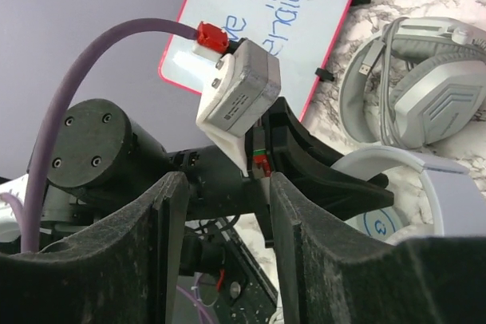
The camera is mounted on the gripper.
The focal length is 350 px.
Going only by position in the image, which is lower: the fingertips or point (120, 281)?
In the image, point (120, 281) appears lower than the fingertips.
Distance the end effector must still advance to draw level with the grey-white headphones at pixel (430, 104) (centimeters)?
Roughly 18 centimeters.
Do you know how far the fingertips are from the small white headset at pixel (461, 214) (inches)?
That's about 5 inches.
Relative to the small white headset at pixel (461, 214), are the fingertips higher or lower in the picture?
The fingertips are higher in the picture.
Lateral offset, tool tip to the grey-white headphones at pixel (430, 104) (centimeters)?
Should be 21 centimeters to the right.
